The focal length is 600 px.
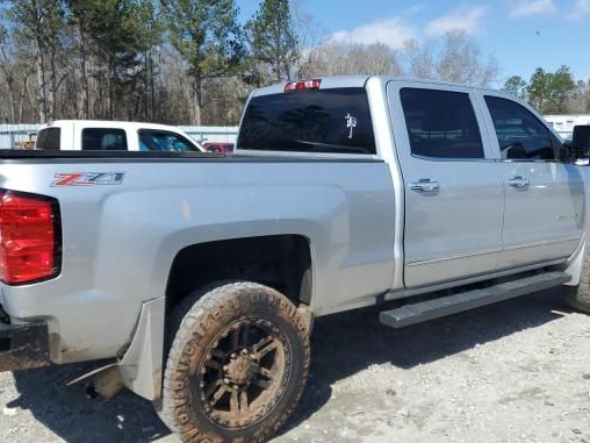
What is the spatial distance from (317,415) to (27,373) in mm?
2086

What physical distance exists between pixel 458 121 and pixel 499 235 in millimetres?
906

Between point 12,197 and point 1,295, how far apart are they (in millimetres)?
481

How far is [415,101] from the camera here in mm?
4191

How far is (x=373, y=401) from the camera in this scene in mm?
3923

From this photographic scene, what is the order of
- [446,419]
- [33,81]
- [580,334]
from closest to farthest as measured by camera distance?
[446,419] < [580,334] < [33,81]

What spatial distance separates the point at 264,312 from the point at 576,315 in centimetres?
389

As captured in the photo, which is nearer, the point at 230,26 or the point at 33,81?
the point at 230,26

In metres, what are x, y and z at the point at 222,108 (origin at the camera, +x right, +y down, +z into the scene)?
(-6.49, -10.07, 53.64)

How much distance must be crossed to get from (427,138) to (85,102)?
5004 centimetres

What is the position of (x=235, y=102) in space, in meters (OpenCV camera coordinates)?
(-5.01, -9.93, 50.33)

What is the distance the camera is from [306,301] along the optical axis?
11.9 ft

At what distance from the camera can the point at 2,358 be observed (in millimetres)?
2584

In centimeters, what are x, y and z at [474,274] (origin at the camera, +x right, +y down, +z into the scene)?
(133, 40, 452)

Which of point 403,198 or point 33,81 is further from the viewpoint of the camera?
point 33,81

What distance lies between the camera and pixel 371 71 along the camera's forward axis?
167 ft

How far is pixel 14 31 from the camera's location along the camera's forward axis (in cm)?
3232

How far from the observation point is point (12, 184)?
2.52 m

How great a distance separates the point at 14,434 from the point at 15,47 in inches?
1708

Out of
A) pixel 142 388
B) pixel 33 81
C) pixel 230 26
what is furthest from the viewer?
pixel 33 81

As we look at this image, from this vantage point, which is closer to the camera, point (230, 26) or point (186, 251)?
point (186, 251)

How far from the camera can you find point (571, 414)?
3.76m

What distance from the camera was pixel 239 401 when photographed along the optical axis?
3269 mm
